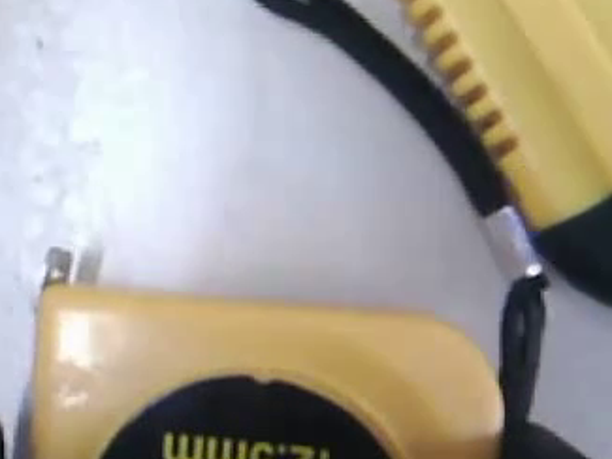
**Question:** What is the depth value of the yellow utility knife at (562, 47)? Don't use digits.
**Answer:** twelve centimetres

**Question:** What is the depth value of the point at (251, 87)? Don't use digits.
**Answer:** thirteen centimetres

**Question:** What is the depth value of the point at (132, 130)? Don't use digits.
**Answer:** thirteen centimetres

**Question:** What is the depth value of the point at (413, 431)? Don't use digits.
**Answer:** eleven centimetres

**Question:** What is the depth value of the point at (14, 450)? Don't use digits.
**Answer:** thirteen centimetres

